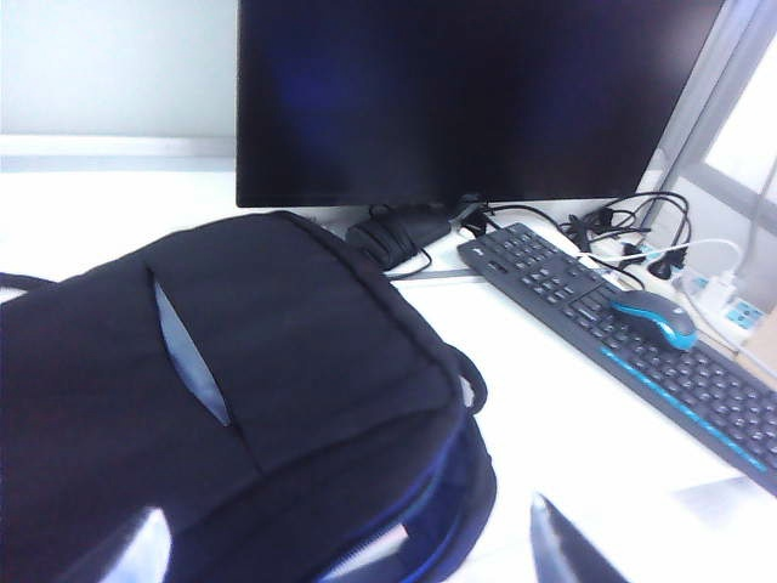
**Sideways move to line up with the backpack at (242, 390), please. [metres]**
left: 0.084 m

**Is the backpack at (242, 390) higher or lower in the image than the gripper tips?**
higher

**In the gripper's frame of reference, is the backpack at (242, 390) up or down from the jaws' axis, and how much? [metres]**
down: 0.127 m

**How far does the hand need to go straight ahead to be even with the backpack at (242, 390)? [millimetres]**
190 mm

